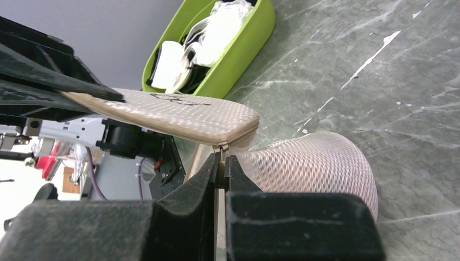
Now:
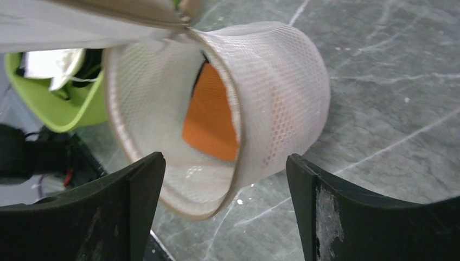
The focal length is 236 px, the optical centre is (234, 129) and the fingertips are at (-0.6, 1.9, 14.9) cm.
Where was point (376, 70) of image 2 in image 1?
[436, 131]
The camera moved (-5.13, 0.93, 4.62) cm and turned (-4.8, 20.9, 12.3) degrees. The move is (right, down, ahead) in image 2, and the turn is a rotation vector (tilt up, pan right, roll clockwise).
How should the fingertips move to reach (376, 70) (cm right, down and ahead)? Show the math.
In image 1: (436, 131)
Lens distortion: small
Corrected for the turn = (436, 131) rotated by (4.8, -20.9, -12.3) degrees = (315, 86)
Disparity in x = 315 - 376 = -61 px
Pixels from centre = 315 - 234 = 81 px
Depth = (focal length × move right - pixels from centre × move ahead) / disparity = (236 × (-5.13) - 81 × 4.62) / (-61) = (-1210.68 - 374.22) / (-61) = -1584.9 / (-61) = 26.0 cm
Right of the camera ≈ 15.9 cm
Down from the camera ≈ -6.5 cm
Offset = (right, down, depth) - fingertips = (15.9, -6.5, 26.0) - (-0.6, 1.9, 14.9) = (16.5, -8.4, 11.1) cm
Would the fingertips close on that exact spot? no
